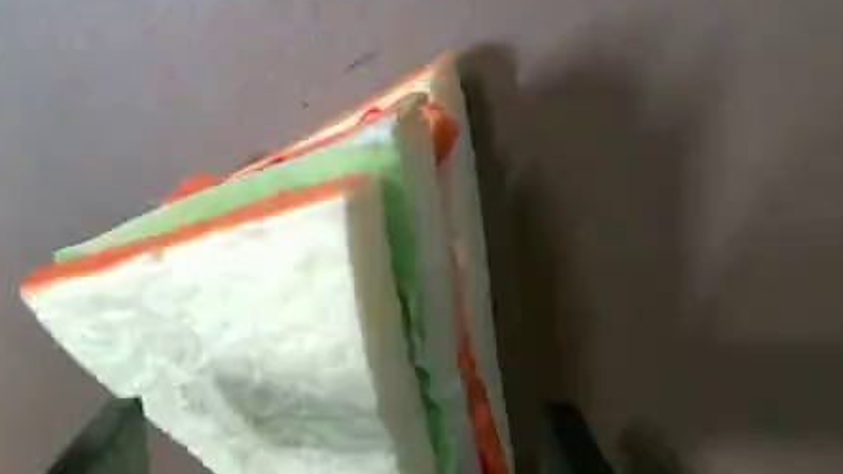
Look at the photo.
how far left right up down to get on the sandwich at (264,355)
left by 1.5 centimetres, up by 1.9 centimetres
